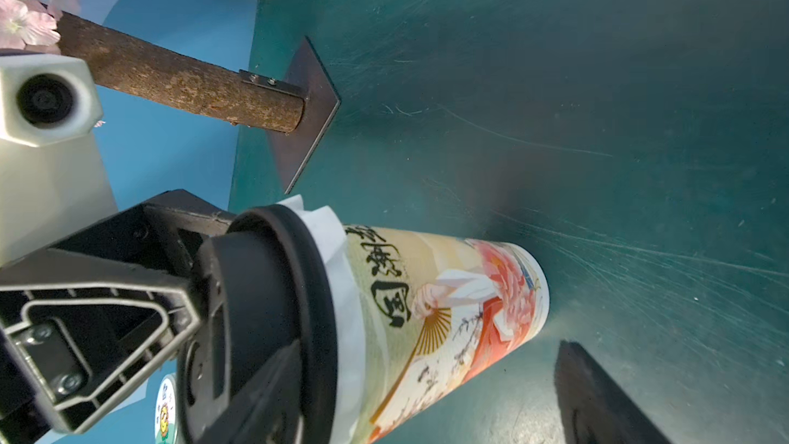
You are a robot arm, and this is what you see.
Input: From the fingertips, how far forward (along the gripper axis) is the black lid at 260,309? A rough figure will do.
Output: 0.01 m.
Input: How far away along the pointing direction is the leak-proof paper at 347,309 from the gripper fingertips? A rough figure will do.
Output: 0.02 m.
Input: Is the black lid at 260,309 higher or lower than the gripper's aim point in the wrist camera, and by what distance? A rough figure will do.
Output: 0.01 m up.
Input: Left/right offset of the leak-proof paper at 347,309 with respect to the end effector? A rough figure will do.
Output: 0.02 m to the left.
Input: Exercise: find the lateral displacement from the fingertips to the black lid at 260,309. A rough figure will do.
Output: 0.04 m to the left.
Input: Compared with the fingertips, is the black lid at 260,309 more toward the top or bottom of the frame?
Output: Top.
